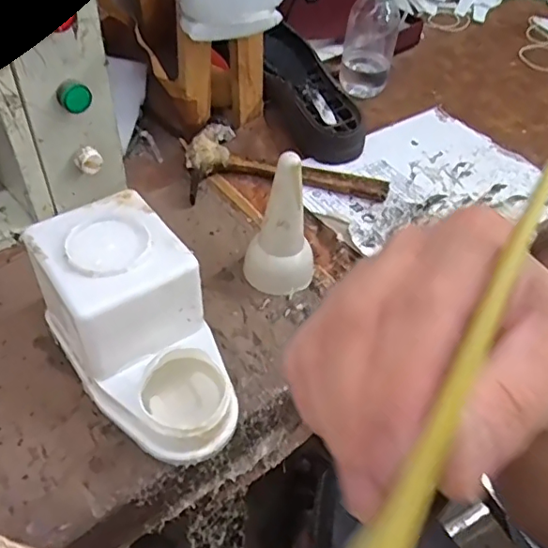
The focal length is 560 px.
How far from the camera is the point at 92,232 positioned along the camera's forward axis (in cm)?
43.9

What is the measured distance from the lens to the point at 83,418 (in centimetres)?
45.3

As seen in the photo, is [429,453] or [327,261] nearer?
[429,453]

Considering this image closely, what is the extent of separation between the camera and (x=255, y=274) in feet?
1.813

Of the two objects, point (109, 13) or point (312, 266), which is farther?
point (109, 13)

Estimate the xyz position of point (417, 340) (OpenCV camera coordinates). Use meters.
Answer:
(0.033, 0.015, 0.128)

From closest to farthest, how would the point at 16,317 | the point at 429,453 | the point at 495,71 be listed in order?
the point at 429,453 → the point at 16,317 → the point at 495,71

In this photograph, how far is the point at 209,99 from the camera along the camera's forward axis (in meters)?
0.702

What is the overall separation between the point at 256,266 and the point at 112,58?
0.388 meters

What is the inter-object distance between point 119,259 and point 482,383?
33.5 cm

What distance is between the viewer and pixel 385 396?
0.126 metres

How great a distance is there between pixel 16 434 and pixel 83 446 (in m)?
0.056

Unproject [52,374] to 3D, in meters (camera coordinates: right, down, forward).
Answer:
(-0.189, 0.086, 0.478)

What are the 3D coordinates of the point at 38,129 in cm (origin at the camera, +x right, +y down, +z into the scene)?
(-22.2, -13.6, 52.9)

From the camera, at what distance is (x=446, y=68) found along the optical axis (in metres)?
0.886

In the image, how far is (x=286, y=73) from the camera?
75.7 centimetres

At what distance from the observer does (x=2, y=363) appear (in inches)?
19.13

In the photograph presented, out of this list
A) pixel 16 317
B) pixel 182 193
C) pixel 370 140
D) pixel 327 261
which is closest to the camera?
pixel 16 317

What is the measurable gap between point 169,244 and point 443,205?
0.367m

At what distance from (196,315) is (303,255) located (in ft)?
0.450

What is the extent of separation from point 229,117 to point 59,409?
1.463 ft

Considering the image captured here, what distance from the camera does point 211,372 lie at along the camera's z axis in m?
0.456

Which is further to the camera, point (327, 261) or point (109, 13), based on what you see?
point (109, 13)
